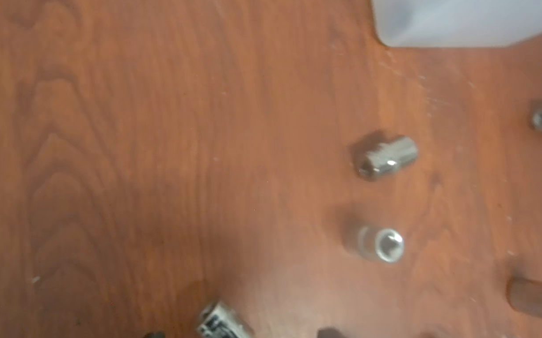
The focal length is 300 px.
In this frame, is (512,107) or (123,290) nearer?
(123,290)

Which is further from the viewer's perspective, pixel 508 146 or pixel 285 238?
pixel 508 146

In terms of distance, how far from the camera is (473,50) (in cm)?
19.5

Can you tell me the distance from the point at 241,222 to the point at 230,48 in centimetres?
7.9

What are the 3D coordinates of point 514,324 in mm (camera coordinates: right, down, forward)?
(136, 82, 180)

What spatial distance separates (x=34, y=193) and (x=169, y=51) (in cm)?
8.1

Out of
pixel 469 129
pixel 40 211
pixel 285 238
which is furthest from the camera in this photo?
pixel 469 129

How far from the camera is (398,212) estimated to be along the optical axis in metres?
0.165

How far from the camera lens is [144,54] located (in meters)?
0.131

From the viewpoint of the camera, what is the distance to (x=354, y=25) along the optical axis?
0.554 feet

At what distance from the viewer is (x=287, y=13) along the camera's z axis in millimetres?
157

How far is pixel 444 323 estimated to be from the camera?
0.166 metres

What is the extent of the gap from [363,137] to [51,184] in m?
0.148

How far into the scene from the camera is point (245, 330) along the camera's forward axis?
0.120 metres

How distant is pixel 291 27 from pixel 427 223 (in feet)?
0.403

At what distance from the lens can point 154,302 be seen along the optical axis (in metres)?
0.121

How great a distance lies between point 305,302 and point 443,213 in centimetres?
9.2

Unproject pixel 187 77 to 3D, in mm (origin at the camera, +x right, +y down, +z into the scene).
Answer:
(-40, -40, 136)

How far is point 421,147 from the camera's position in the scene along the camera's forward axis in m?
0.175

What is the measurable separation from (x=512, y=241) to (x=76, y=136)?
9.37 inches

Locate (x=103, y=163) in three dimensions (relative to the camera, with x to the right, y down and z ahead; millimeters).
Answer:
(-72, -2, 121)

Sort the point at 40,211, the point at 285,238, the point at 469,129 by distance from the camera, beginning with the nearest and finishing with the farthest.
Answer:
the point at 40,211 < the point at 285,238 < the point at 469,129
